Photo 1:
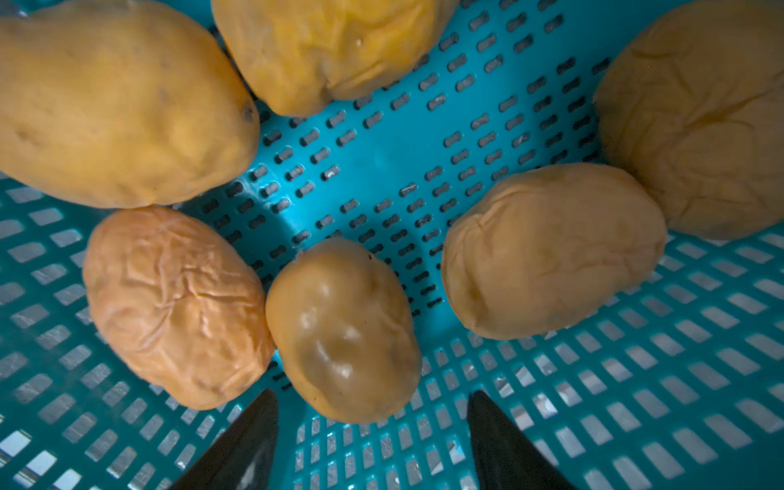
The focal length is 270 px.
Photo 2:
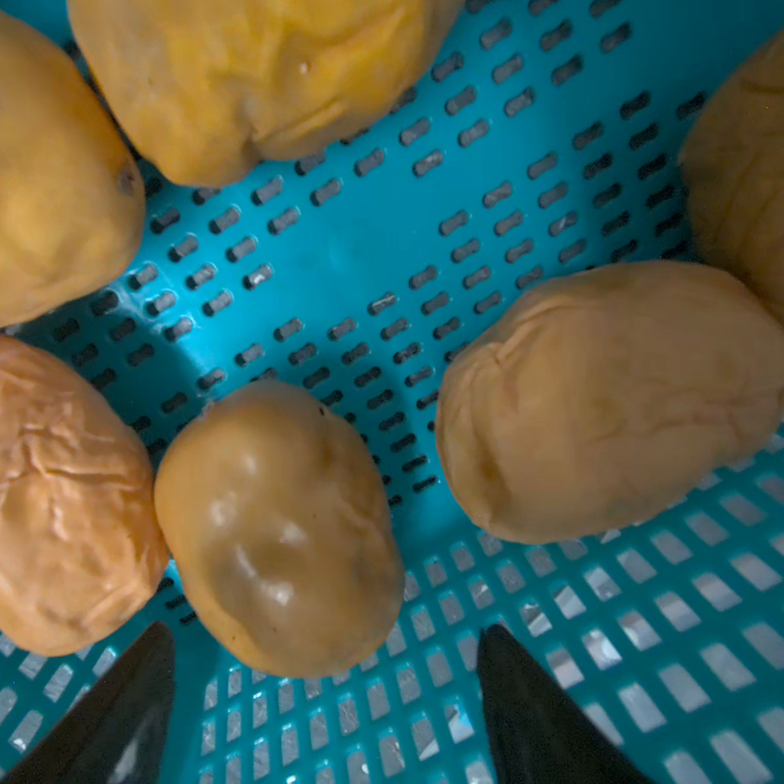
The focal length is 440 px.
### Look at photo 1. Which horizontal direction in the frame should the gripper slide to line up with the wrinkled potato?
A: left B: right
A

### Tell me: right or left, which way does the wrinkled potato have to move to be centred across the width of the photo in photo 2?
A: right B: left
A

